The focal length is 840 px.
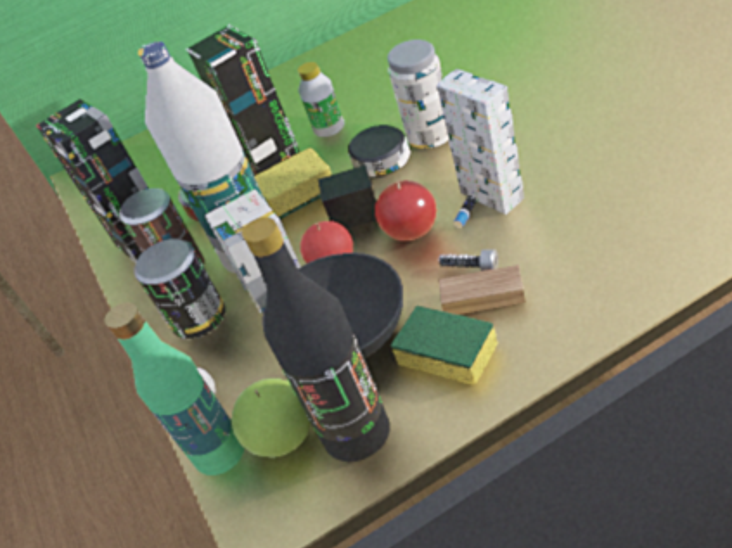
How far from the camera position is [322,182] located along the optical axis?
1140 millimetres

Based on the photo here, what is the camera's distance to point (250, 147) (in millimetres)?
1231

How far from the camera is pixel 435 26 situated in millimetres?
1468

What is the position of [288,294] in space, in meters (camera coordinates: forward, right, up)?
(0.734, -0.067, -0.018)

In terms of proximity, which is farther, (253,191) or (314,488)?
(253,191)

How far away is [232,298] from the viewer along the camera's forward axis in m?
1.109

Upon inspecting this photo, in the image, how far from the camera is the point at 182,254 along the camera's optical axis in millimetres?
1018

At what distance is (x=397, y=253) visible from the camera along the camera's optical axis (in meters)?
1.089

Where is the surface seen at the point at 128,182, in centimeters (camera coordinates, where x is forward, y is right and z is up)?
(113.9, -30.9, 11.9)

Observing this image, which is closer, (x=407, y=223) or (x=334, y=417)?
(x=334, y=417)

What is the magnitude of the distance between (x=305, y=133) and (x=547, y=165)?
0.401m

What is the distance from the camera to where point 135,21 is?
1392 millimetres

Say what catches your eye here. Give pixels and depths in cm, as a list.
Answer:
- bolt (471, 261): 101.5 cm
- jar (417, 92): 115.7 cm
- sponge (445, 344): 91.2 cm
- box (481, 139): 102.1 cm

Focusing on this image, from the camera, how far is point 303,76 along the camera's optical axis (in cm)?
125.8

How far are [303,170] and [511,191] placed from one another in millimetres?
302

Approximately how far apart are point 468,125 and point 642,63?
1.275ft

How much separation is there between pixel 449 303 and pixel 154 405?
34.6 cm
